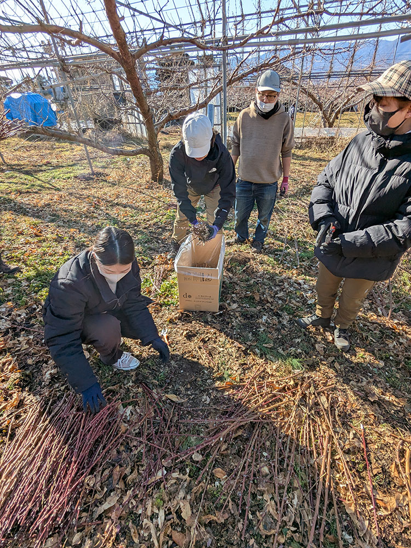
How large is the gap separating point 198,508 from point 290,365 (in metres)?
1.28

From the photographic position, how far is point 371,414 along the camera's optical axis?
82.9 inches

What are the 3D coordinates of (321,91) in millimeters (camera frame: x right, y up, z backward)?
(4474, 7055, -10664)

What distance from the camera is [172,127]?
998cm

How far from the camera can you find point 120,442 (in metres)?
1.95

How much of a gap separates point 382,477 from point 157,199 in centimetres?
549

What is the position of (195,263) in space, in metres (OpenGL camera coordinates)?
(-0.11, 0.12, -3.27)

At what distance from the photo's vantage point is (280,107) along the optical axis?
3000 mm

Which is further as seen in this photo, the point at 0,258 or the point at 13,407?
the point at 0,258

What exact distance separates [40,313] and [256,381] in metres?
2.37

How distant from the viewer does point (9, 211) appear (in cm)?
538

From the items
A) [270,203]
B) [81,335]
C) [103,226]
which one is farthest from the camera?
[103,226]

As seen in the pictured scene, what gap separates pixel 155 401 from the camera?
2172 mm

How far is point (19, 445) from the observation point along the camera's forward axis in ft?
6.07

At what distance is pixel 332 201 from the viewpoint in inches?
86.0

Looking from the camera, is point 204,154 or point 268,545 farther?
point 204,154

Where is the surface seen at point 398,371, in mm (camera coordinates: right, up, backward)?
(1688, -850, -2414)

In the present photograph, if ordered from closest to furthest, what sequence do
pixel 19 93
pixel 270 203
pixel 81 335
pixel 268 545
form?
1. pixel 268 545
2. pixel 81 335
3. pixel 270 203
4. pixel 19 93

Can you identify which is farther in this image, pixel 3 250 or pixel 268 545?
pixel 3 250

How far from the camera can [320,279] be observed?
8.14ft

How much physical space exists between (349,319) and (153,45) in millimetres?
4845

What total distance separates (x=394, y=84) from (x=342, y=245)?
0.97m

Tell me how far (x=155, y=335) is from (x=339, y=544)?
171cm
